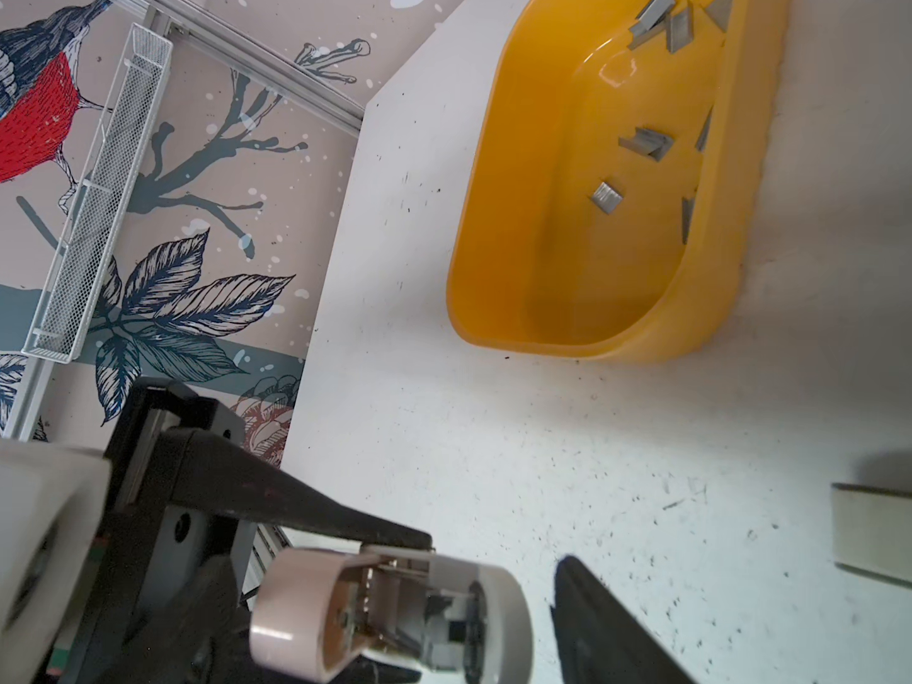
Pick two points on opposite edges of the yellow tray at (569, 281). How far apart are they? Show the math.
Physical size ≈ 17.0 cm
Opposite edges: (484, 124), (759, 178)
Size in the image = √((759 - 484)² + (178 - 124)²) = 280 px
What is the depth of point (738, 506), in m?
0.186
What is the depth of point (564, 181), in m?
0.316
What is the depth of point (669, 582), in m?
0.201
